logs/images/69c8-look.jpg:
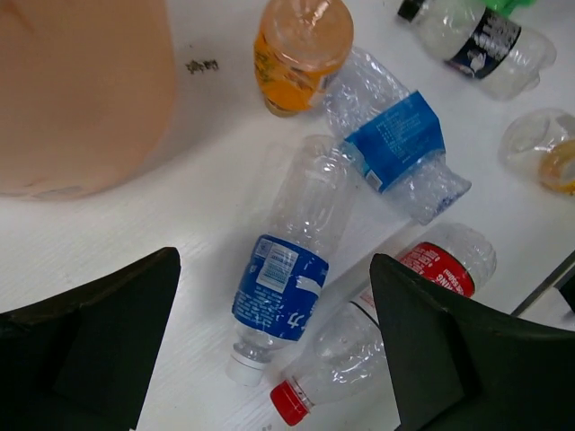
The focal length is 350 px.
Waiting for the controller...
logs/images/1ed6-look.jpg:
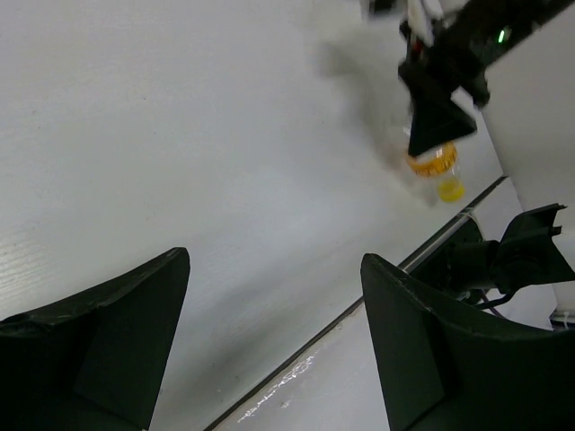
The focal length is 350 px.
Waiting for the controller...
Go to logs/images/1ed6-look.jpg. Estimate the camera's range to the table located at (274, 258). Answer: Maybe 330 mm.
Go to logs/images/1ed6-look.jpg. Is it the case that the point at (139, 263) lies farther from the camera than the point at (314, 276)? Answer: No
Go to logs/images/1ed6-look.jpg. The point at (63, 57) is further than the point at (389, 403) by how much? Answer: 150 mm.
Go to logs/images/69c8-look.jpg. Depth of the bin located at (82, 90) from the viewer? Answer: 175 mm or so.
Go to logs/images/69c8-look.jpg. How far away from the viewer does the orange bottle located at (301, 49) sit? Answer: Close to 225 mm.
